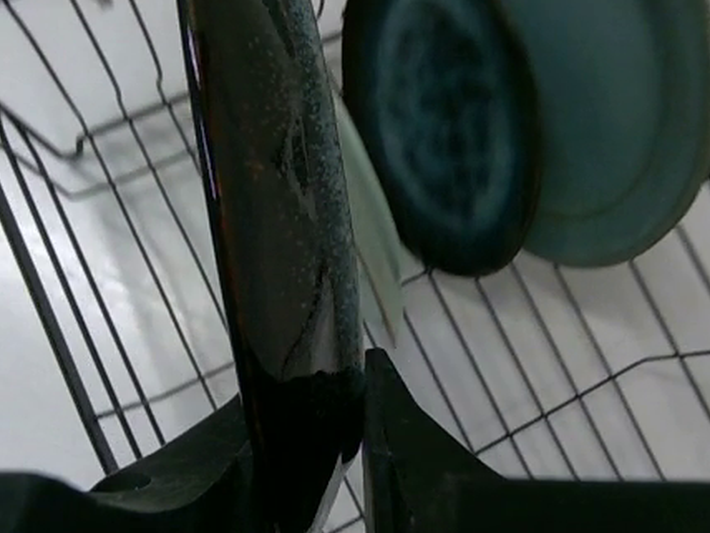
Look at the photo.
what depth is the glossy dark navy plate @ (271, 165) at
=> 0.092 m
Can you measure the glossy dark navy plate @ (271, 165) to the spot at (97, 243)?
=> 0.359 m
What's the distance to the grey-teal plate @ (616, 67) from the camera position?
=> 0.305 m
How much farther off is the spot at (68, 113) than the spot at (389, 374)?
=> 0.309 m
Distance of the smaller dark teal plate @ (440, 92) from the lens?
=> 0.369 m
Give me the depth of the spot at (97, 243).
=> 0.417 m
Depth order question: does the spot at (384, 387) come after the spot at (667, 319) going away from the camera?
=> no
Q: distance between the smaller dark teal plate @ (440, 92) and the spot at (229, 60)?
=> 0.303 m
